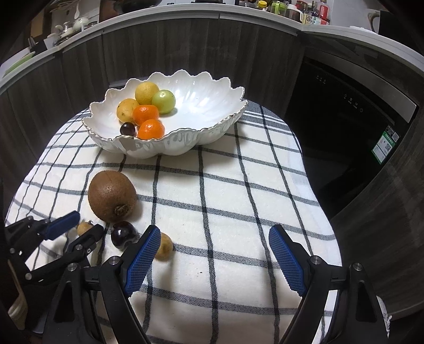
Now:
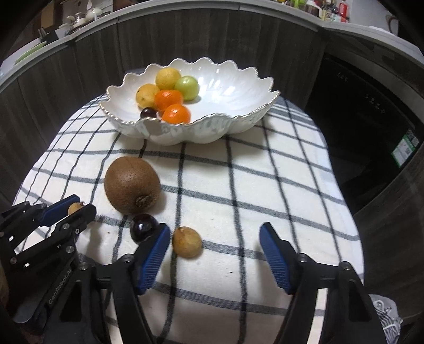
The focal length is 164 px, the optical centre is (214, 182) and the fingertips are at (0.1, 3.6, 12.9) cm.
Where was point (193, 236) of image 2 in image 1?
[165, 240]
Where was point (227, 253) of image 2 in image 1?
[197, 255]
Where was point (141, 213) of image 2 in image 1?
[120, 221]
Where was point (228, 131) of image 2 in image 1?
[197, 143]
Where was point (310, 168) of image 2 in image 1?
[282, 172]
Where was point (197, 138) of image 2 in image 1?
[168, 151]
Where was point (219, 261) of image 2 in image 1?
[189, 263]
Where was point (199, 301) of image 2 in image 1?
[173, 299]
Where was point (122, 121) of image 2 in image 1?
[102, 138]
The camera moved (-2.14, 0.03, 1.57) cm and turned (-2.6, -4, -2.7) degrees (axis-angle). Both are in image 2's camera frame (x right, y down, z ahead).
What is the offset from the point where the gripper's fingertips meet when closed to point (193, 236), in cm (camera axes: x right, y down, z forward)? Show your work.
In image 1: (165, 240)
Lens distortion: too large to triangulate
Depth by eye: about 12.6 cm
Right of the camera: about -1.7 cm
Down from the camera: about 4.4 cm
From the fingertips = (right, down, depth) - fingertips = (-1.7, 4.4, 12.6) - (0.1, 3.6, 12.9) = (-1.8, 0.8, -0.3) cm
Between the fingers? yes
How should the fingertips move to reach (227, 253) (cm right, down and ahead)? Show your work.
In image 1: (197, 255)
Lens distortion: too large to triangulate
Depth by eye: about 13.9 cm
Right of the camera: about 1.2 cm
Down from the camera: about 6.5 cm
From the fingertips = (right, down, depth) - fingertips = (1.2, 6.5, 13.9) - (0.1, 3.6, 12.9) = (1.1, 2.9, 1.0) cm
Between the fingers? no
